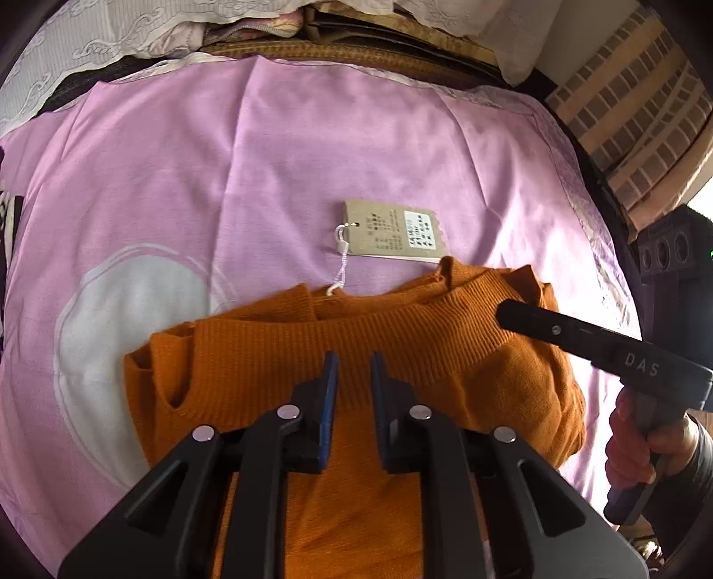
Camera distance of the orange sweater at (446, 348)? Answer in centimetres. 15.8 cm
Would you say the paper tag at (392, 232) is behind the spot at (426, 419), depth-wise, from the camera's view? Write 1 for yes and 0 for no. 1
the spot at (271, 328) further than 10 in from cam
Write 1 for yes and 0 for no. 0
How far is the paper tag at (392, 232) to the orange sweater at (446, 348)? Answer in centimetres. 10.0 cm
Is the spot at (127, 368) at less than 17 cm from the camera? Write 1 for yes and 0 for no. 1
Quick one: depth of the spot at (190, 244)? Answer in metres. 0.162 m
